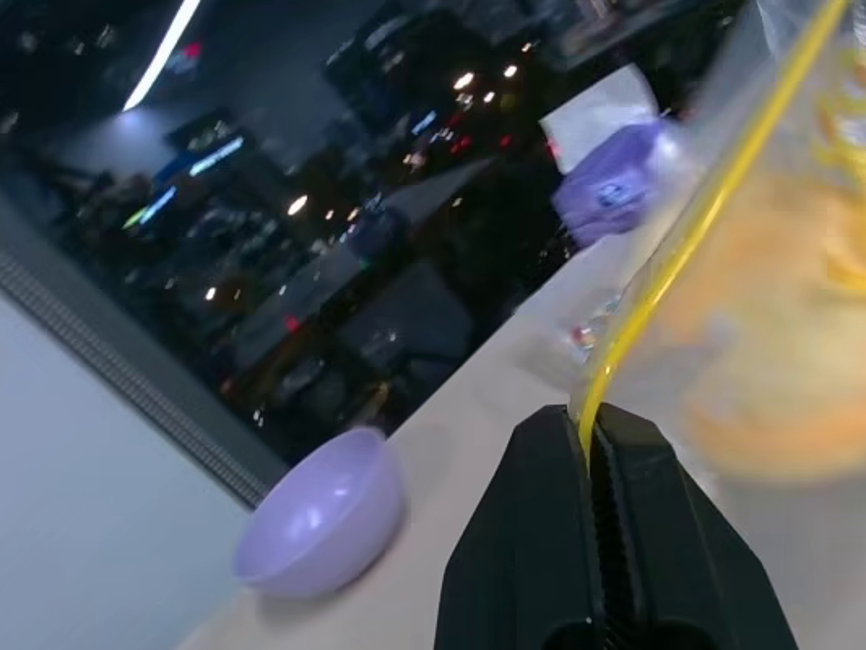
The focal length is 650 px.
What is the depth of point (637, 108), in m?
0.57
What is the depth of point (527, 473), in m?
0.07
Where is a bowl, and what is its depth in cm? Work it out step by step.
Pixel: (322, 553)
Edge pixels: (258, 588), (394, 453)
Span in pixels = √((394 − 258)² + (588 − 453)²) = 192 px
Physical span ≈ 12.0 cm
Distance from the camera = focal length × physical span ÷ span in pixels = 650 × 12.0 ÷ 192 = 40.6 cm
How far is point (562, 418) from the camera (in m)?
0.09
